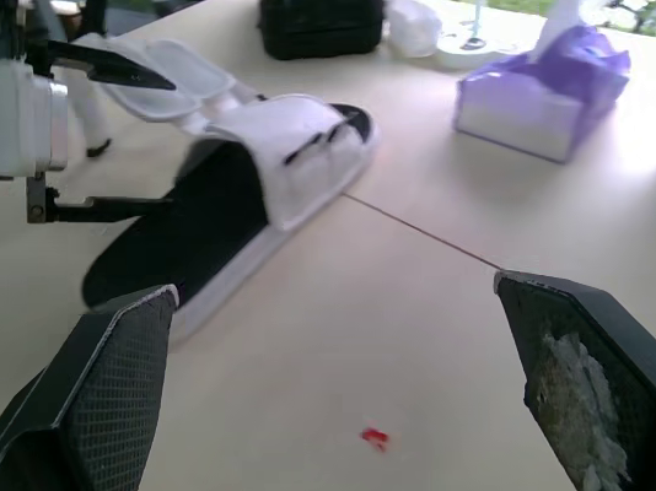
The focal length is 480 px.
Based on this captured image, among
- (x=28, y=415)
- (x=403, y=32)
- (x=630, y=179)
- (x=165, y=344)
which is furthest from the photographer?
(x=403, y=32)

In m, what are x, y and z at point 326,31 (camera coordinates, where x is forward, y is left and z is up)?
(0.516, 0.003, 0.228)

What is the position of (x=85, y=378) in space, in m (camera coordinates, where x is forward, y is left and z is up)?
(0.063, 0.033, -0.018)

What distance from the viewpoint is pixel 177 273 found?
282 mm

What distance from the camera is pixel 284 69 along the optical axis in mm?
537

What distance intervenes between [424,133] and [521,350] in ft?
1.136

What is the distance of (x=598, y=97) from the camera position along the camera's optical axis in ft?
1.143

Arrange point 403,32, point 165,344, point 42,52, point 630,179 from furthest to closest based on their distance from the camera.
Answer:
point 403,32, point 630,179, point 42,52, point 165,344

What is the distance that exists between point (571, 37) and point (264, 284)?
276 millimetres

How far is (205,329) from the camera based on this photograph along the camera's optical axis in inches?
10.99

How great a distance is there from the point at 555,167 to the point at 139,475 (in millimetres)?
367

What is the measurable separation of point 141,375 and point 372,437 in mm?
174

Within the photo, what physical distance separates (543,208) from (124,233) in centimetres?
28.4

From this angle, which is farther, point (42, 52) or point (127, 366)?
point (42, 52)

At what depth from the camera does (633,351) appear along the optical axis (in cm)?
6.6

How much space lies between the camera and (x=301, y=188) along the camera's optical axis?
0.320 metres

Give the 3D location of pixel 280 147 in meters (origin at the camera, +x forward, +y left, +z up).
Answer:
(0.293, 0.029, 0.059)

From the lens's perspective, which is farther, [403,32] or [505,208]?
[403,32]

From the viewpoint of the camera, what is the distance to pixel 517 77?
354 mm

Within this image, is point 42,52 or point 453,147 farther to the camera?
point 453,147

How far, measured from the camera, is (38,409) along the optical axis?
0.058 metres

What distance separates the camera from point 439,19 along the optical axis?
1.616 ft

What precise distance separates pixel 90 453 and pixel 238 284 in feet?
0.773
